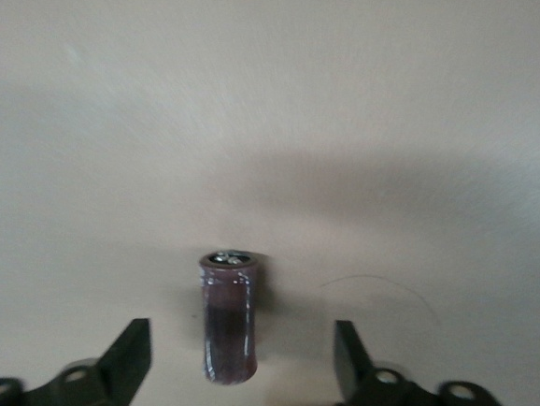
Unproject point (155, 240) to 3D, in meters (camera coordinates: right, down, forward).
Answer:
(-0.065, 0.022, 0.204)

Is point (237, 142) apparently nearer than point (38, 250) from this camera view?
Yes

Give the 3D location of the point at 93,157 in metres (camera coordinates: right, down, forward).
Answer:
(-0.099, -0.025, 0.202)

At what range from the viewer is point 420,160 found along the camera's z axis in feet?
0.599

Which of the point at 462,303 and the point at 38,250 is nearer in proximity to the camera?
the point at 462,303

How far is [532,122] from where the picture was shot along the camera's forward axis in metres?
0.174

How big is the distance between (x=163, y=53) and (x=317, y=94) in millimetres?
84

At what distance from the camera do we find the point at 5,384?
10.0 cm

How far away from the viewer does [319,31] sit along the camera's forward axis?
0.180 m

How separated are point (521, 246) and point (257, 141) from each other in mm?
144

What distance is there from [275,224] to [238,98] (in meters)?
0.069

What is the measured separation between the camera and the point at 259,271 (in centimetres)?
20.0

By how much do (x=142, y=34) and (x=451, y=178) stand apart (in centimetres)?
17.6

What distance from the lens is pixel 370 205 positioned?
0.188m

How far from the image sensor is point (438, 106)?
0.585ft

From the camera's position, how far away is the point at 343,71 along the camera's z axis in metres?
0.181

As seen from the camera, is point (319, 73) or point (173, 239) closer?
point (319, 73)
